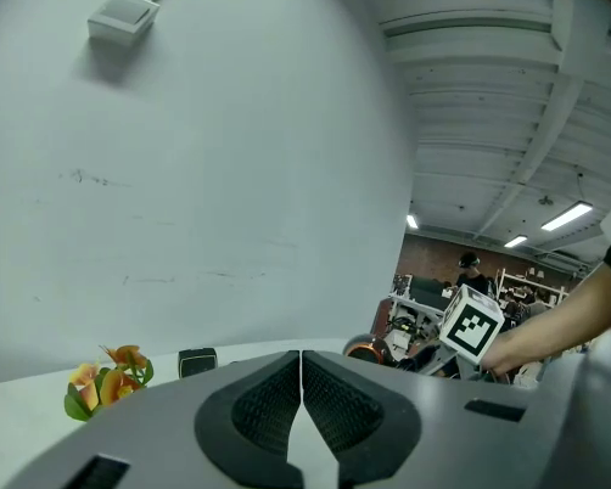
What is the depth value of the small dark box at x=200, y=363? about 0.231 meters
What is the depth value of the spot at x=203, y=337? about 0.333 meters
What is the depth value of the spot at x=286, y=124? about 0.410 meters
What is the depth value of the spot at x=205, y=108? about 0.265 meters
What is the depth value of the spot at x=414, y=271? about 4.846 meters
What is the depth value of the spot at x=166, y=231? about 0.260 meters
